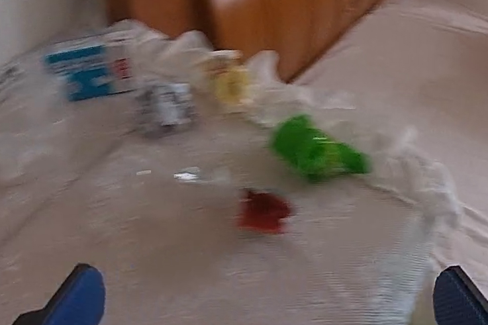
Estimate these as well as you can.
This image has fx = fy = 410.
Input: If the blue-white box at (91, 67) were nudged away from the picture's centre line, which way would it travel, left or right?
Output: Left
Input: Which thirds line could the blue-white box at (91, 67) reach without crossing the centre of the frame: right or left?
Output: Left
